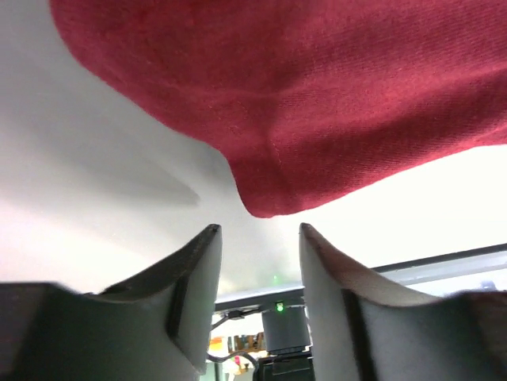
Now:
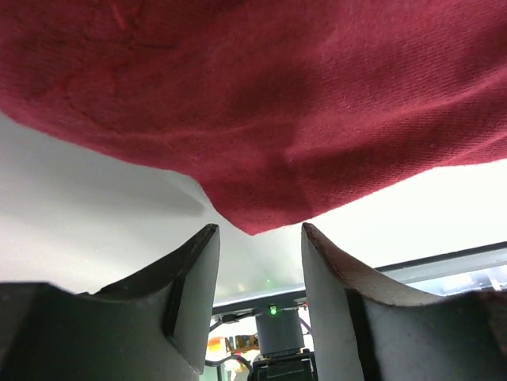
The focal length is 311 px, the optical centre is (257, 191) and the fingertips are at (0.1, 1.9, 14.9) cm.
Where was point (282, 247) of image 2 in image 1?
[294, 238]
